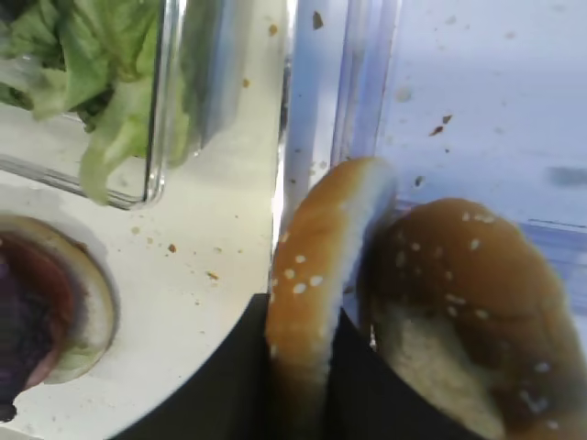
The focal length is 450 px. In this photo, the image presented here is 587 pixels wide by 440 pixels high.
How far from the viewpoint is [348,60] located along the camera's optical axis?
6.62 inches

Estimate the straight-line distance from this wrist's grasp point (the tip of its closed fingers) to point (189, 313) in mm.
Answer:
119

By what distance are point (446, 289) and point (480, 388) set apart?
2.1cm

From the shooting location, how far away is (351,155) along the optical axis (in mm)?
180

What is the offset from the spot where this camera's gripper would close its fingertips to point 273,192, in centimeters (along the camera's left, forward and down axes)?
(0.9, 7.1, -3.9)

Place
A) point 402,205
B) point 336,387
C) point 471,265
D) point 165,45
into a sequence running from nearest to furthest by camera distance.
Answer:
point 336,387
point 471,265
point 165,45
point 402,205

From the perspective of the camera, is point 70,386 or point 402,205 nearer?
point 402,205

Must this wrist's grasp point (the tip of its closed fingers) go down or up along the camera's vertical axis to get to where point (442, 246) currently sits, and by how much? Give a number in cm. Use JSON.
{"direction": "up", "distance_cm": 2.4}

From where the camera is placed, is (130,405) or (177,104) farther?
(130,405)

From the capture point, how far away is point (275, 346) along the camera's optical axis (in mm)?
83

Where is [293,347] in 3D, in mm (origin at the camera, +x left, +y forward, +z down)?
(0, 80, 25)

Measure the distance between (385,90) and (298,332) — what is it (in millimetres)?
116

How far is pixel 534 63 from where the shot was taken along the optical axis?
155mm

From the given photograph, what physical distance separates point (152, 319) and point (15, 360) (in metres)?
0.060

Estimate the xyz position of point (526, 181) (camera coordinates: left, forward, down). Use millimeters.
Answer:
(-86, 169, -9)

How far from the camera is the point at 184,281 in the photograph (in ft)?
0.713

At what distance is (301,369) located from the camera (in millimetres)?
79

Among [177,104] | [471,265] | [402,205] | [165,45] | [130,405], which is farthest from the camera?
[130,405]

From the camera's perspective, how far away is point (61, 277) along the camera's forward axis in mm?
208

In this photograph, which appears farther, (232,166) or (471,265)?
(232,166)

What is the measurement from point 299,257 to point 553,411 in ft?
0.190

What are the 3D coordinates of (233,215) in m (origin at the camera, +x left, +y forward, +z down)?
(0.028, 0.199, 0.004)

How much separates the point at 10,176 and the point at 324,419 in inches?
8.11

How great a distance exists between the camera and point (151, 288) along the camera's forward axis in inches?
8.79

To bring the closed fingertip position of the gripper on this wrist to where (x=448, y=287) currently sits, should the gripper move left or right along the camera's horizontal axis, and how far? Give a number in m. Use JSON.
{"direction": "right", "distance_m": 0.035}

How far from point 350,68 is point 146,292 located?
0.146 m

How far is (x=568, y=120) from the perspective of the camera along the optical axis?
0.520 ft
